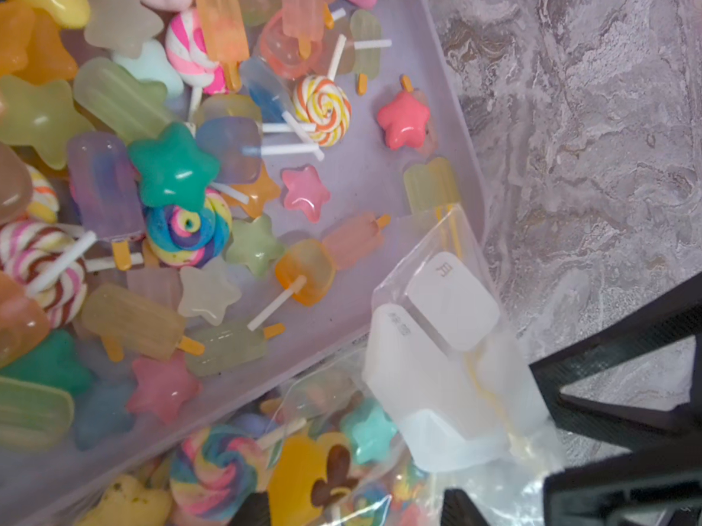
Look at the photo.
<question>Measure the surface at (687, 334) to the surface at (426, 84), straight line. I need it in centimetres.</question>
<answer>14.6 centimetres</answer>
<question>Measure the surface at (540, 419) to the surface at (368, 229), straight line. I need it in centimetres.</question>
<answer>9.3 centimetres</answer>
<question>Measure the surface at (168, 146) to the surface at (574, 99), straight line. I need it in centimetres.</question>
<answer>26.5 centimetres</answer>
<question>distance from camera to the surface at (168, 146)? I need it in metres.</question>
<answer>0.113 metres</answer>
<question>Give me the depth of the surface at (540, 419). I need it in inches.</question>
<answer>4.7 inches</answer>
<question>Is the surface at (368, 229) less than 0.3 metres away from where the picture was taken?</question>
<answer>Yes</answer>
